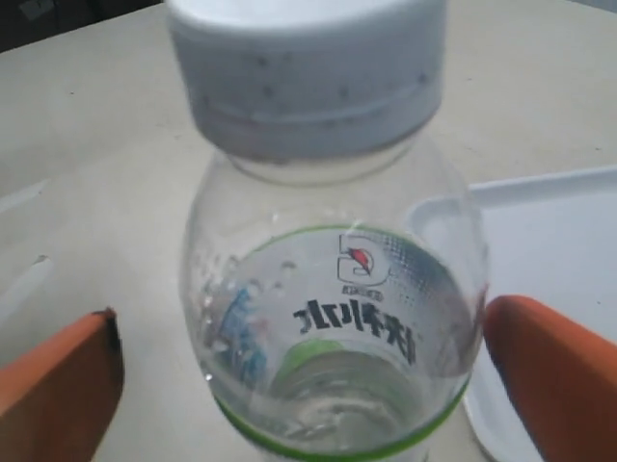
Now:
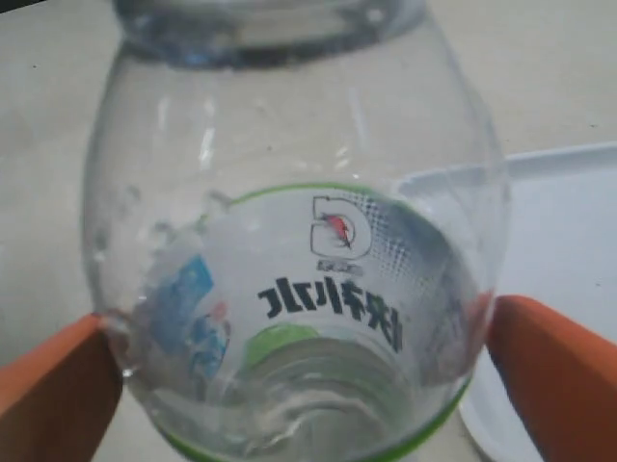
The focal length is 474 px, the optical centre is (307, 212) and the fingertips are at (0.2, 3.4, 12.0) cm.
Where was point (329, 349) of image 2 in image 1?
[352, 361]
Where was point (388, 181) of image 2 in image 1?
[399, 223]
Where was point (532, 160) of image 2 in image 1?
[537, 183]
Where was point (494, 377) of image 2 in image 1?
[495, 379]
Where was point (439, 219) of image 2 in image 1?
[441, 254]
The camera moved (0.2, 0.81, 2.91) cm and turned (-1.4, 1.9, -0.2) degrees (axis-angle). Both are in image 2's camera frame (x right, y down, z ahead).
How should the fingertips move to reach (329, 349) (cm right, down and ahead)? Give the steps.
Match in image 1: (352, 361)
Lens distortion: small
Without the rotation = (352, 361) rotated by (1.4, -1.9, 0.2) degrees = (335, 348)
Parallax in x = 335 - 329 = 6 px, too small to triangulate
Estimated depth ~ 13.0 cm
Right of the camera = (x - centre x) * depth / focal length = (329 - 307) * 13.0 / 474 = 0.6 cm
Down from the camera = (y - centre y) * depth / focal length = (349 - 212) * 13.0 / 474 = 3.8 cm
Offset = (right, down, depth) - fingertips = (0.6, 3.8, 13.0) - (0.2, 3.4, 12.0) = (0.4, 0.4, 1.0) cm
Between the fingers? maybe
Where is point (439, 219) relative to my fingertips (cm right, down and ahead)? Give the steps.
Match in image 1: (441, 254)
Lens distortion: too large to triangulate
Estimated depth ~ 30.1 cm
Right of the camera = (x - centre x) * depth / focal length = (439 - 307) * 30.1 / 474 = 8.4 cm
Down from the camera = (y - centre y) * depth / focal length = (219 - 212) * 30.1 / 474 = 0.4 cm
Offset = (right, down, depth) - fingertips = (8.4, 0.4, 30.1) - (0.2, 3.4, 12.0) = (8.2, -3.0, 18.1) cm
Between the fingers? no
